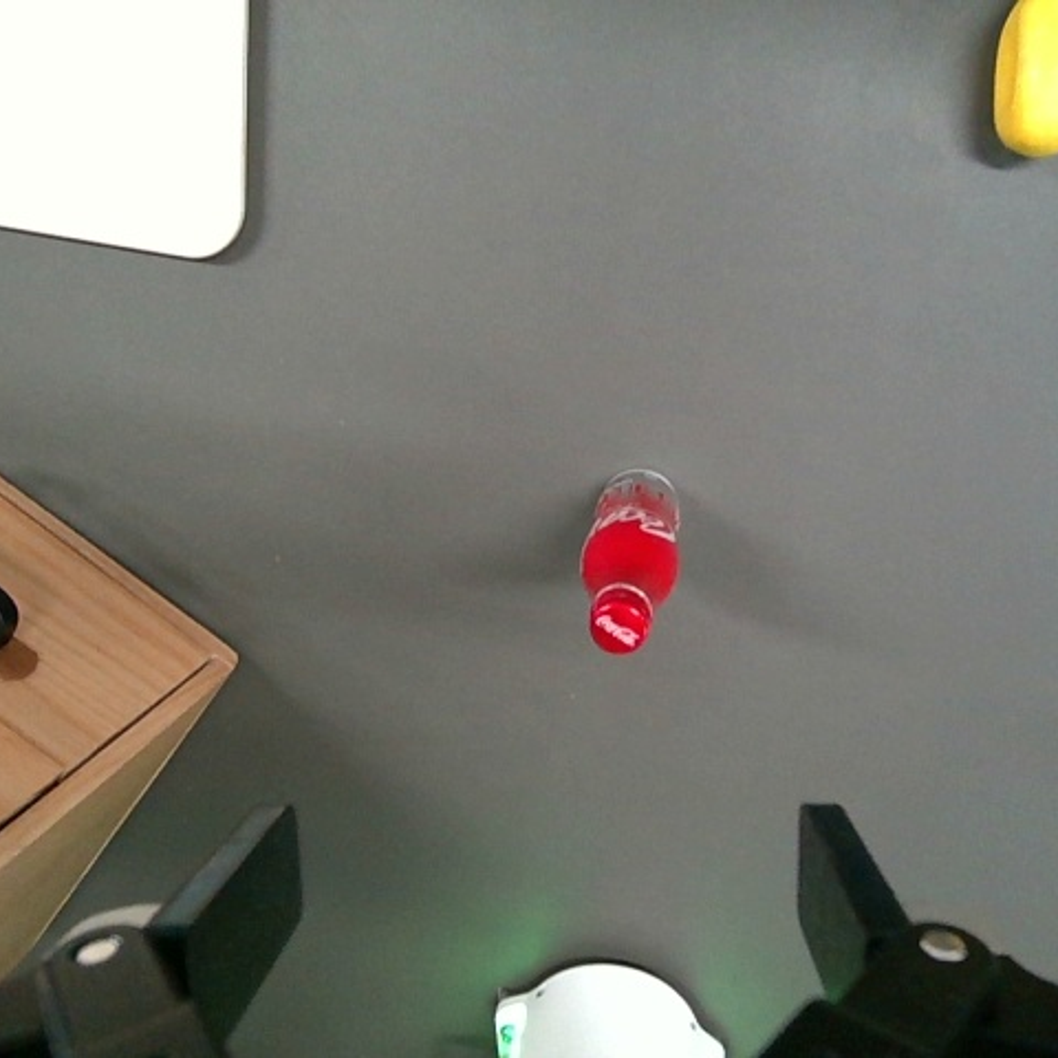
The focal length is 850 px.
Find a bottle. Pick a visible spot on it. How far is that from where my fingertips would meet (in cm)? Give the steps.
Where the fingertips would meet: pixel (539, 821), depth ≈ 15.5 cm
Bottle: pixel (629, 552), depth ≈ 41.7 cm
Ahead = object depth - fingertip depth = 41.7 - 15.5 = 26.2 cm
Right of the fingertips ≈ 2.8 cm
Down from the fingertips ≈ -4.2 cm
Total distance = √(ahead² + right² + down²) = √(26.2² + 2.8² + (-4.2)²) = 26.7 cm
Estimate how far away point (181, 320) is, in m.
0.544
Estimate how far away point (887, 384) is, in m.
0.515
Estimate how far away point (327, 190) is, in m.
0.509
